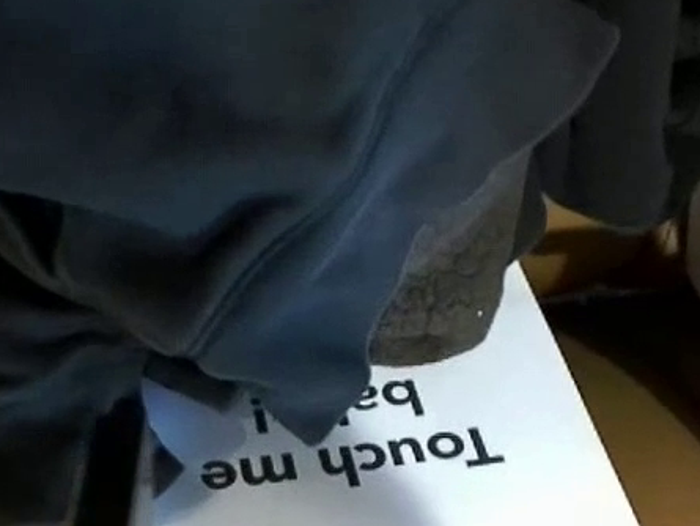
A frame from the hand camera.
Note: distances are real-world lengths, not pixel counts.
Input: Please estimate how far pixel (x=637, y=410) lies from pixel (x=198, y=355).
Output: Best guess: 10.0 in.
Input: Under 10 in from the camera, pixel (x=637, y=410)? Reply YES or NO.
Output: NO
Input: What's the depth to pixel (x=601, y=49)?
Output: Roughly 17.9 in.
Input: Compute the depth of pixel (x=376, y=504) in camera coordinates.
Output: Pixel (x=376, y=504) sits about 18.6 in away.
